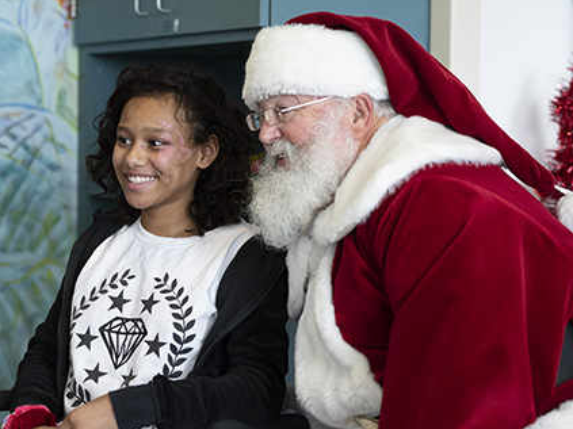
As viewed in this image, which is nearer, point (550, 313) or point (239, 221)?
point (550, 313)

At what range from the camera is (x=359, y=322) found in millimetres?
1557

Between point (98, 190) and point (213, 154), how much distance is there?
1.34 m

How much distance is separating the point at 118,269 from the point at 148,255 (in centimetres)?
8

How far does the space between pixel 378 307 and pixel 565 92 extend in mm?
1945

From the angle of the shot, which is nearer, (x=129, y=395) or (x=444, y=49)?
(x=129, y=395)

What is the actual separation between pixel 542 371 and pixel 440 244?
0.26 metres

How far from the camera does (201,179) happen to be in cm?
211

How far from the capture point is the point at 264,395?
70.6 inches

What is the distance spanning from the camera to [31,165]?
3260 millimetres

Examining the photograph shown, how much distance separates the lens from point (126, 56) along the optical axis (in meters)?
3.32

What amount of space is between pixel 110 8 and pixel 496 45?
4.53 feet

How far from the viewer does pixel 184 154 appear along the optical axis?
2.04 metres

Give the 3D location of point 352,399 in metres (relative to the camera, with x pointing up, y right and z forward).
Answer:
(-0.31, 0.11, 1.54)

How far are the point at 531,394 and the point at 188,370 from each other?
75cm

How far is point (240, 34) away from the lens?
2812 mm

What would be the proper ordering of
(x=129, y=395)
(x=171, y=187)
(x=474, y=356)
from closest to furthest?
(x=474, y=356), (x=129, y=395), (x=171, y=187)

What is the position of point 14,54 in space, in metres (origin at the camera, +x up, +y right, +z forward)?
(0.56, -0.96, 3.19)

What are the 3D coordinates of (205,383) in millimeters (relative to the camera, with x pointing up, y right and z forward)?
(-326, -157, 1752)

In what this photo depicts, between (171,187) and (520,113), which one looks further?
(520,113)

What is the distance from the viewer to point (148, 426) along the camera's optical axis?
1782 millimetres

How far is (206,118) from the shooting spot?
81.6 inches

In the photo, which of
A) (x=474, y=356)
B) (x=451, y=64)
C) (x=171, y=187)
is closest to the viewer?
(x=474, y=356)
